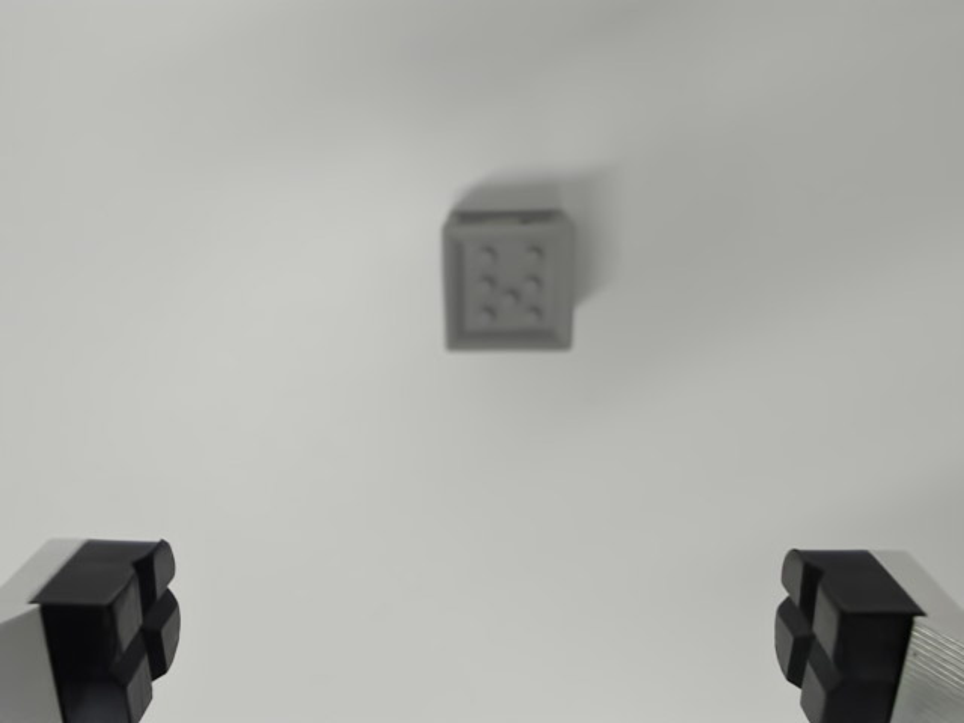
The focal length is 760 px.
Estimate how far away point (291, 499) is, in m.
0.41
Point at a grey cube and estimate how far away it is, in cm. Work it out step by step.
Location: (509, 259)
Edges: (445, 280), (574, 280)
Size in the image = 574 − 445 = 129 px
Physical size ≈ 5.4 cm
Depth = focal length × physical size ÷ size in the image = 760 × 5.4 ÷ 129 = 31.8 cm
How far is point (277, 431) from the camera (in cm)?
39.8
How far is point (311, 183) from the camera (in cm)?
36.0
